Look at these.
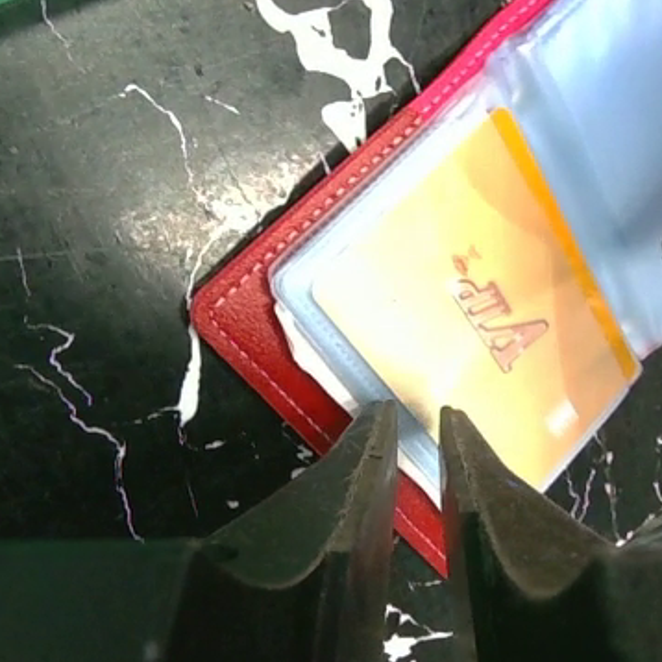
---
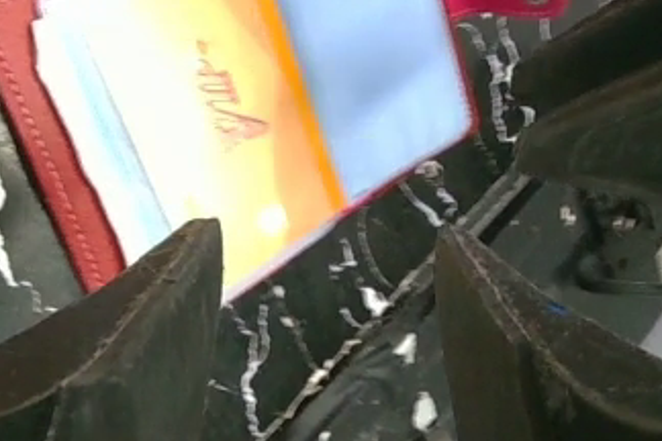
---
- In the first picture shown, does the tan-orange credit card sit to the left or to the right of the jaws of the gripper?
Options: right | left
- right
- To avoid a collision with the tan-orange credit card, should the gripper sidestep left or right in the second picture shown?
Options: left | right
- right
